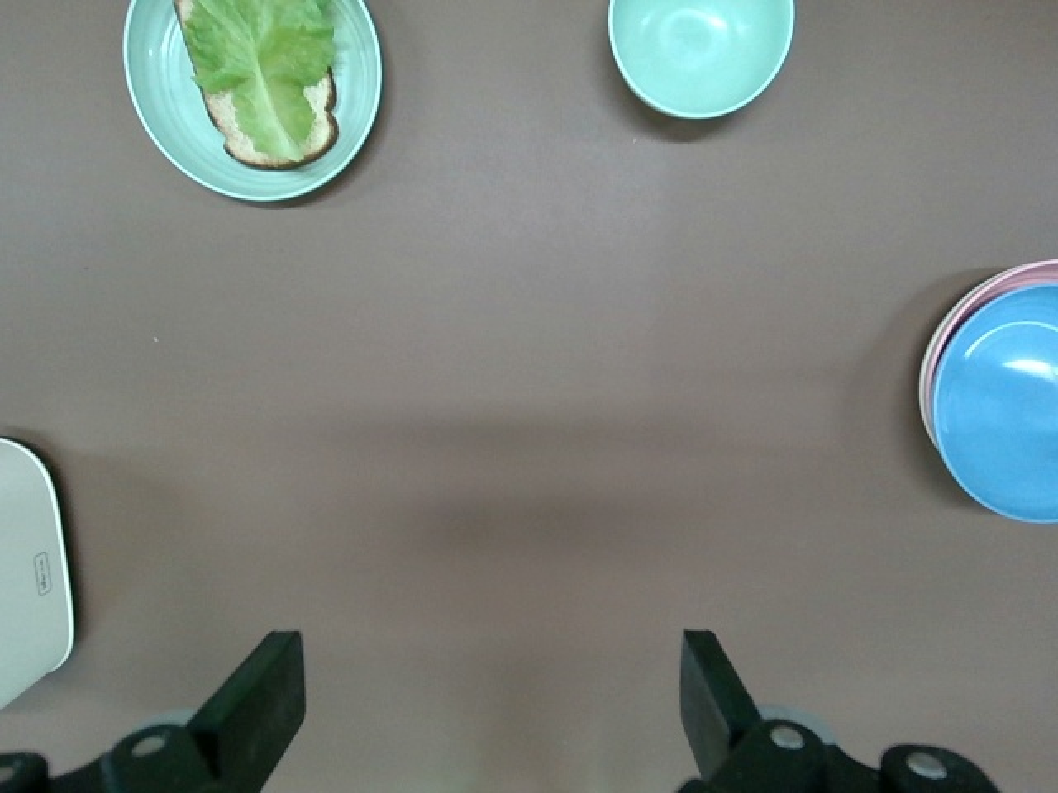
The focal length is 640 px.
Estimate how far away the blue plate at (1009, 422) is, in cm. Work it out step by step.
Real size ≈ 18.0 cm
Opposite edges: (995, 299), (995, 511)
Size in pixels = 511 - 299 = 212 px
Distance = focal length · real size / size in pixels = 640 · 18.0 / 212 = 54.3 cm
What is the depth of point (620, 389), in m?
0.56
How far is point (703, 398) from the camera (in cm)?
56.1
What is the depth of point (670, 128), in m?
0.52
